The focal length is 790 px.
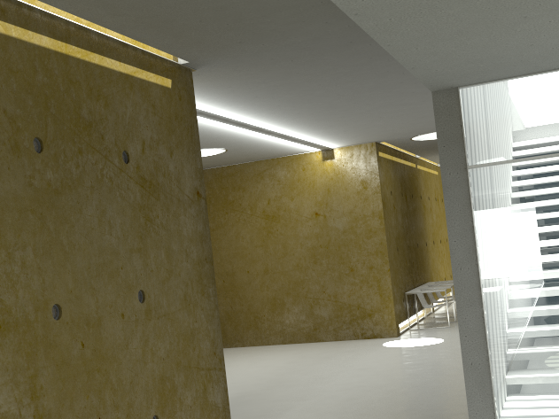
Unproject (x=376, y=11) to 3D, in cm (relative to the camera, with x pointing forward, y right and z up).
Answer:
(366, 44, 90)

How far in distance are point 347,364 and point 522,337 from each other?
210 inches

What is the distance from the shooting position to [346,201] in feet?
44.2

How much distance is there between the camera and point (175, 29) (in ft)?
18.4

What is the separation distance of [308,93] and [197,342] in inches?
132

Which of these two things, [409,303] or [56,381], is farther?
[409,303]

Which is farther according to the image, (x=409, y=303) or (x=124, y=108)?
(x=409, y=303)

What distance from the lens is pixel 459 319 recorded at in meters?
5.79

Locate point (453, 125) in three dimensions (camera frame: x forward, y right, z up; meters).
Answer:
(5.83, 1.26, 0.61)

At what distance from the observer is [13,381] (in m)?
4.16

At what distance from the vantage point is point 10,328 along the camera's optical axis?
4193 millimetres

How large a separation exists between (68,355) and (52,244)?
0.68 metres

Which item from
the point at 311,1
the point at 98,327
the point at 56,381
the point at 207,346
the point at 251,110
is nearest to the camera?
the point at 56,381

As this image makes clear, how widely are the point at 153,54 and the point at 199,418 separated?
288cm

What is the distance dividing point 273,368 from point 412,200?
5.96m

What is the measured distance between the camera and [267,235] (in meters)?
14.0

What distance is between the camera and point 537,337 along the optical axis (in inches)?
221

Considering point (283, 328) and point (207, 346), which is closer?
point (207, 346)

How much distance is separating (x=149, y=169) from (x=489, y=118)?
98.8 inches

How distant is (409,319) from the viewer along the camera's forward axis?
14.4 metres

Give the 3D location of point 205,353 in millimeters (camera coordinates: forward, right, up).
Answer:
(6379, -603, -1185)

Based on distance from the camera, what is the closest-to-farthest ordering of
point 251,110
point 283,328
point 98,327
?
1. point 98,327
2. point 251,110
3. point 283,328

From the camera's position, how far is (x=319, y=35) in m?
6.24
